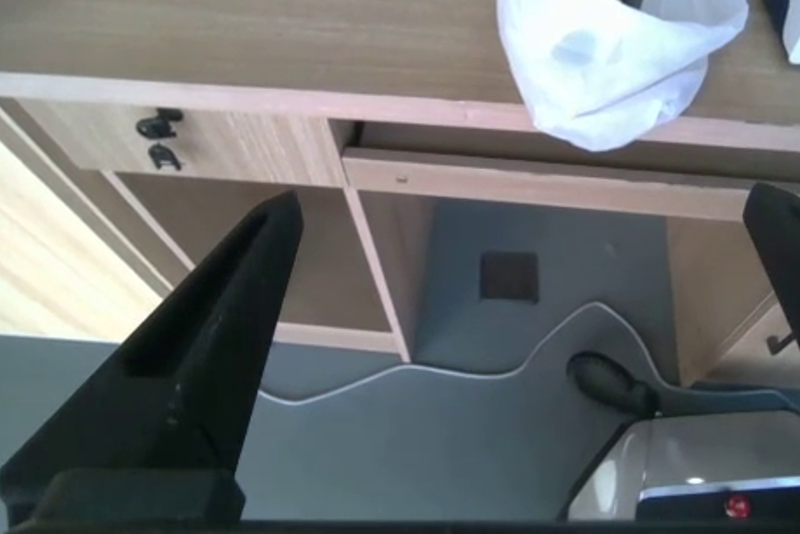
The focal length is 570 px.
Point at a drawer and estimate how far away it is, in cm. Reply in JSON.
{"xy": [230, 145], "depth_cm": 51.2}
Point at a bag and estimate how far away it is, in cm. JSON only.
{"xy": [609, 58], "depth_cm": 34.1}
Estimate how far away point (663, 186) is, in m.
0.505
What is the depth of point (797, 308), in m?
0.111
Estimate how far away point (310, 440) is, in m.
0.943
